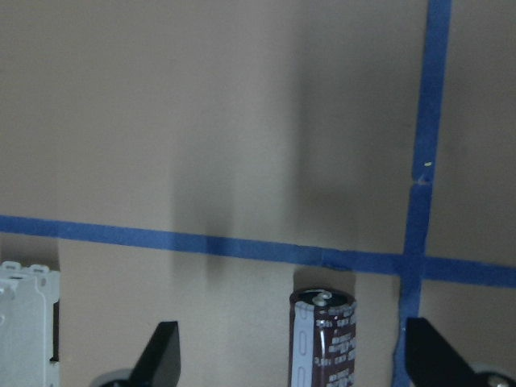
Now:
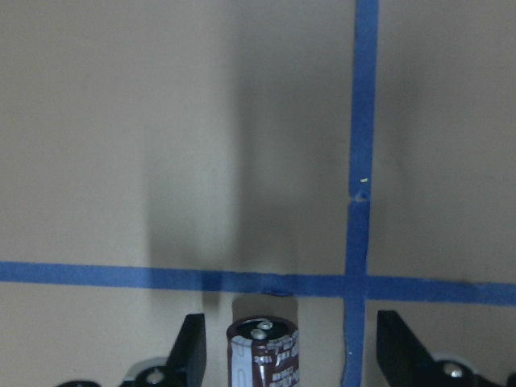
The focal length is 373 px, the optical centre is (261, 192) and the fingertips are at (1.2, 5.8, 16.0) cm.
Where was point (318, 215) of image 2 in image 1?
[380, 196]
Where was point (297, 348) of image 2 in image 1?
[355, 318]
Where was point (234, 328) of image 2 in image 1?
[296, 295]
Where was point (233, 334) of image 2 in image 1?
[296, 299]
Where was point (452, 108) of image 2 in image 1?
out of view
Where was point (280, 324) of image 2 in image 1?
[339, 295]
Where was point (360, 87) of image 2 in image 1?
[430, 73]
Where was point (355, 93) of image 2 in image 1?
[424, 79]
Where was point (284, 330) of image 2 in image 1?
[343, 300]
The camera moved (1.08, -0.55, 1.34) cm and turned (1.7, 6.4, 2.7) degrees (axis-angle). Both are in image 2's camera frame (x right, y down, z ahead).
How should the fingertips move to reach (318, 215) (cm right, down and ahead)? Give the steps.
Match in image 1: (380, 196)
Lens distortion: small
Corrected for the turn = (380, 196) rotated by (-1.7, -6.4, -2.7) degrees = (336, 202)
Shift in x = 336 − 318 = 18 px
Pixels from centre = 336 − 261 = 75 px
Depth = (focal length × move right − pixels from centre × move ahead) / shift = (373 × 1.08 − 75 × 1.34) / 18 = (402.84 − 100.5) / 18 = 302.34 / 18 = 16.8 cm
Right of the camera = (x − centre x) × depth / focal length = (318 − 261) × 16.8 / 373 = 2.6 cm
Down from the camera = (y − centre y) × depth / focal length = (215 − 192) × 16.8 / 373 = 1.0 cm
Offset = (right, down, depth) − fingertips = (2.6, 1.0, 16.8) − (1.2, 5.8, 16.0) = (1.4, -4.8, 0.8) cm
Between the fingers? no
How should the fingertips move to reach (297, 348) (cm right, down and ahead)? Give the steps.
Match in image 1: (355, 318)
Lens distortion: small
Corrected for the turn = (355, 318) rotated by (-1.7, -6.4, -2.7) degrees = (318, 324)
Shift in y = 324 − 348 = -24 px
Pixels from centre = 324 − 192 = 132 px
Depth = (focal length × move down − pixels from centre × move ahead) / shift = (373 × (-0.55) − 132 × 1.34) / (-24) = (-205.15 − 176.88) / (-24) = -382.03 / (-24) = 15.9 cm
Right of the camera = (x − centre x) × depth / focal length = (297 − 261) × 15.9 / 373 = 1.5 cm
Down from the camera = (y − centre y) × depth / focal length = (348 − 192) × 15.9 / 373 = 6.6 cm
Offset = (right, down, depth) − fingertips = (1.5, 6.6, 15.9) − (1.2, 5.8, 16.0) = (0.3, 0.8, -0.1) cm
Between the fingers? yes
